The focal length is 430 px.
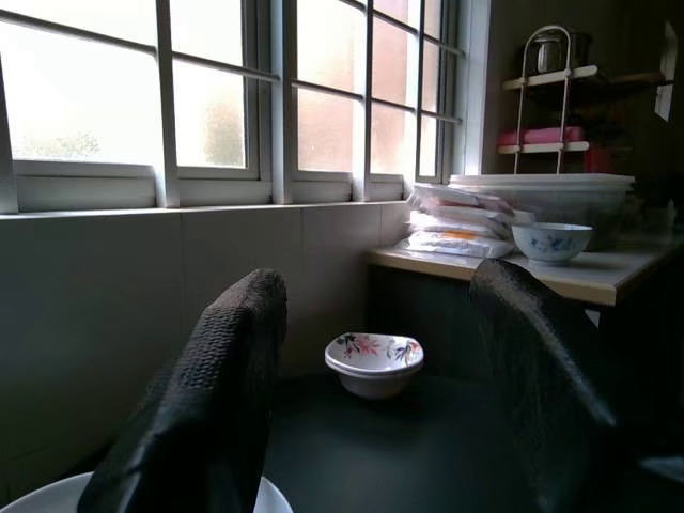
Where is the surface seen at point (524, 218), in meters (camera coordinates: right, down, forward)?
(0.327, -0.059, 0.772)

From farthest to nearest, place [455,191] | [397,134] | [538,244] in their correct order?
[397,134] > [455,191] > [538,244]

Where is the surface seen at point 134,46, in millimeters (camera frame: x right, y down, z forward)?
(-249, -248, 525)

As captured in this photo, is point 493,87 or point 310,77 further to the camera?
point 493,87

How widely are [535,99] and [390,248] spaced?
644 millimetres

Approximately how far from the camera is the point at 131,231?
48.0 centimetres

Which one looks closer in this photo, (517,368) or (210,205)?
(517,368)

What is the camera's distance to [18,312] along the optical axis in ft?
1.353

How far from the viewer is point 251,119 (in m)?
0.688

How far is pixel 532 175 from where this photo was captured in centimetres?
82.8

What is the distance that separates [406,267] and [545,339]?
2.138ft

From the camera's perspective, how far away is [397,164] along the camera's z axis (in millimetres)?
955

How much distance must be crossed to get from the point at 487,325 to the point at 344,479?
0.367 meters

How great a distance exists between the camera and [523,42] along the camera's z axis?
113.4 cm

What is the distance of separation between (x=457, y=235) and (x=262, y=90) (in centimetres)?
40.4

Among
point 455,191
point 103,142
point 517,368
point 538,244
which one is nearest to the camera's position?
point 517,368

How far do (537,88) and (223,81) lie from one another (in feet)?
2.529

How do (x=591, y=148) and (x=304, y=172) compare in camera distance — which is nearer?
(x=304, y=172)

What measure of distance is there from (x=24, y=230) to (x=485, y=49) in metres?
1.002

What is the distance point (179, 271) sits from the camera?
52.6 cm

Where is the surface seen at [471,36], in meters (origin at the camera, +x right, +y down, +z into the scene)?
(0.318, -0.518, 1.047)

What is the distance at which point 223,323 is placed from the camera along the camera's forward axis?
7.0cm

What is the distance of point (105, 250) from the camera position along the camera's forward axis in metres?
0.462
